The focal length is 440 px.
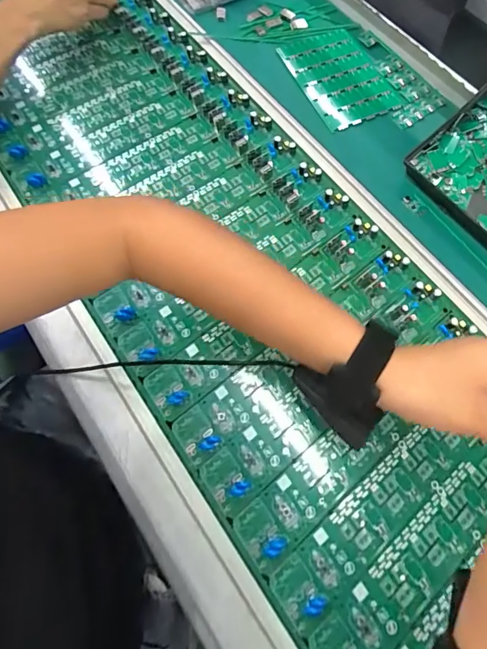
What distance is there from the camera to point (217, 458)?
1.415 feet

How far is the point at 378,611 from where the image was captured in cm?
39.4

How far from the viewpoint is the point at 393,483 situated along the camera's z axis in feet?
1.353

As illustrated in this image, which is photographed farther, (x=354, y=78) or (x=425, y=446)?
(x=354, y=78)

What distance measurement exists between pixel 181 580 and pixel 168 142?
0.429 meters

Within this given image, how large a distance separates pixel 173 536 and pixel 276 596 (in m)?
0.093

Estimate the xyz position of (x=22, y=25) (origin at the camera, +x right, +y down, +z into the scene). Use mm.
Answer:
(-266, -363, 507)

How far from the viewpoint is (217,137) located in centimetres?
51.8

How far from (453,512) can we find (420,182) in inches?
12.73

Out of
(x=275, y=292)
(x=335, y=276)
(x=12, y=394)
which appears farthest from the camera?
(x=12, y=394)

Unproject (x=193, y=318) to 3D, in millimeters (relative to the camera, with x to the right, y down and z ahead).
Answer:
(-44, -14, 465)

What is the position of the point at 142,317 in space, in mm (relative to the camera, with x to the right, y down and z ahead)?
(-94, -15, 471)

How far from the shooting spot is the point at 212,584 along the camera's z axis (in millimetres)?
395

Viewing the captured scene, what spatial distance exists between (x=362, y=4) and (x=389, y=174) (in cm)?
27.9

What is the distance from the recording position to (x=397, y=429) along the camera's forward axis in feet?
1.382

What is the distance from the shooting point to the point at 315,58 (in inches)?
21.05

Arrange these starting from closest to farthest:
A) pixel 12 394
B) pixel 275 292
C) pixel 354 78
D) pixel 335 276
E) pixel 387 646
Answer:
pixel 275 292, pixel 387 646, pixel 335 276, pixel 354 78, pixel 12 394

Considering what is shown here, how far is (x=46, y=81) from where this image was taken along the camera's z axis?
571 millimetres

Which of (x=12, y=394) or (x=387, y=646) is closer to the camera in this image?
(x=387, y=646)

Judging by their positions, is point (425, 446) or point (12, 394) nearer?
point (425, 446)

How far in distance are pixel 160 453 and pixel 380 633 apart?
0.218 metres

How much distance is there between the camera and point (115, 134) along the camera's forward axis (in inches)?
21.14

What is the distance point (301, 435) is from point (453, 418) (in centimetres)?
17.7
